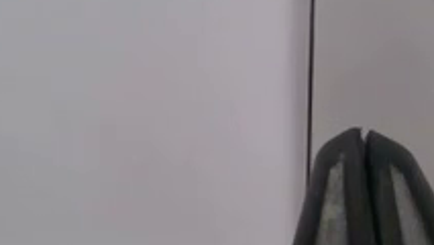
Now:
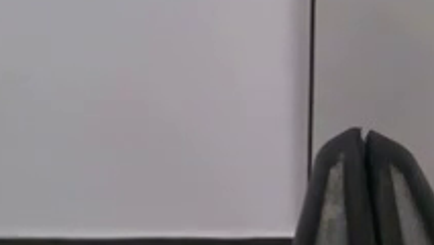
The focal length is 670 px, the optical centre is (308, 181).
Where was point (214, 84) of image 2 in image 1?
[218, 129]
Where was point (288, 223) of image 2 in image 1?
out of view
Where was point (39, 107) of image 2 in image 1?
[53, 149]
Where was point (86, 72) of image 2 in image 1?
[98, 118]
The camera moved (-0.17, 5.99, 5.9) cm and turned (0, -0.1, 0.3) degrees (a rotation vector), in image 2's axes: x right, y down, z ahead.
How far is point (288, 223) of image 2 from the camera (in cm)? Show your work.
In image 1: out of view, so can't triangulate
Estimated depth ≈ 107.3 cm
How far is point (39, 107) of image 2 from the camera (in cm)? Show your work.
In image 1: (53, 149)
Lens distortion: small
Without the rotation = (53, 149) rotated by (0, 0.1, -0.3) degrees = (54, 150)
Parallax in y = 150 - 107 = 43 px
Pixels from centre = 150 - 181 = -31 px
Depth = (focal length × move down - pixels from centre × move ahead) / parallax = (670 × 5.99 - (-31) × 5.9) / 43 = (4013.3 - (-182.9)) / 43 = 4196.2 / 43 = 97.6 cm
